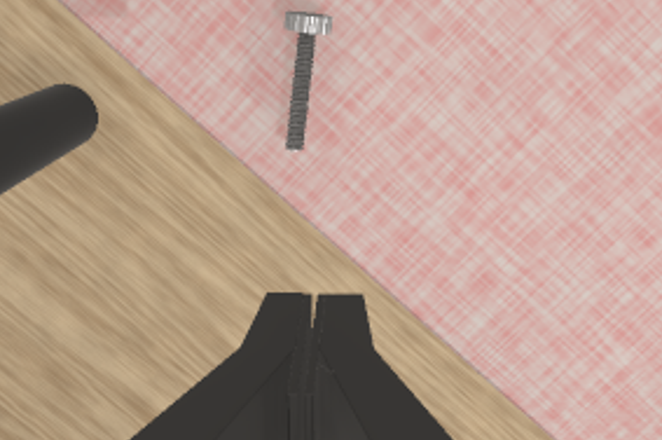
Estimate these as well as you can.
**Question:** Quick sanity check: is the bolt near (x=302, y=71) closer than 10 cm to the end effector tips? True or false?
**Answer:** false

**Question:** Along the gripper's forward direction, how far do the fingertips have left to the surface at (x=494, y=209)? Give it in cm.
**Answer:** 17.3

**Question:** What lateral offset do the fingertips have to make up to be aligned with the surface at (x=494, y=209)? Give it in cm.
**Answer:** 6.7 right

